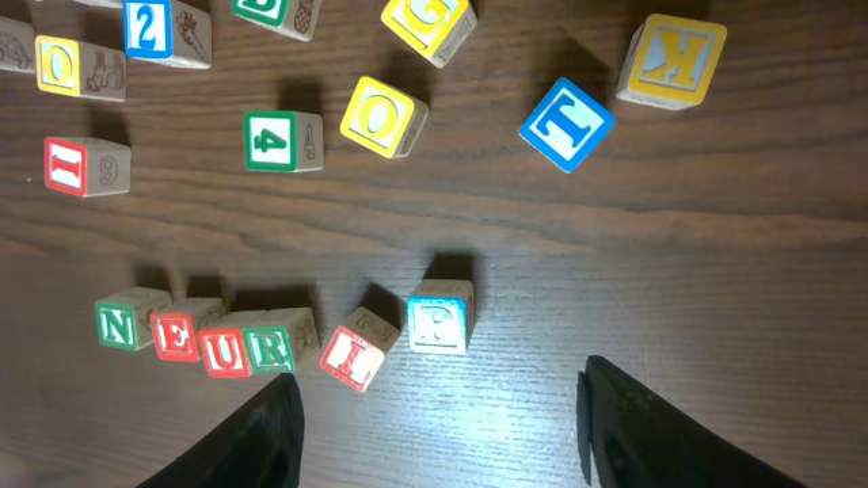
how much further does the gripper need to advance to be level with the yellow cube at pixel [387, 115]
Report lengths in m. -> 0.141 meters
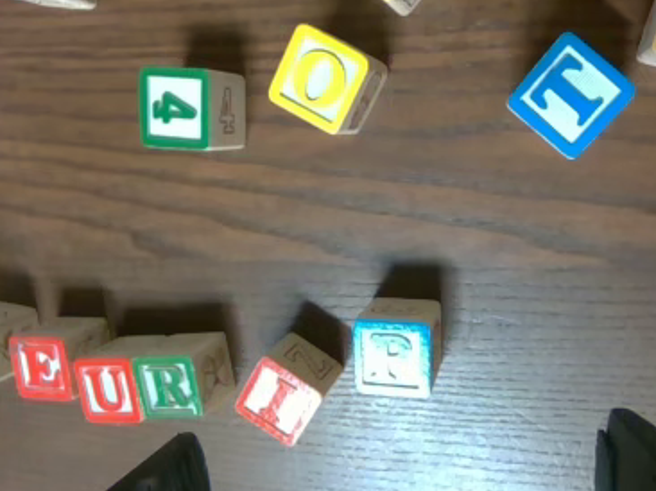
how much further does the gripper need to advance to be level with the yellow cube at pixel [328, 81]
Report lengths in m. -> 0.140 meters
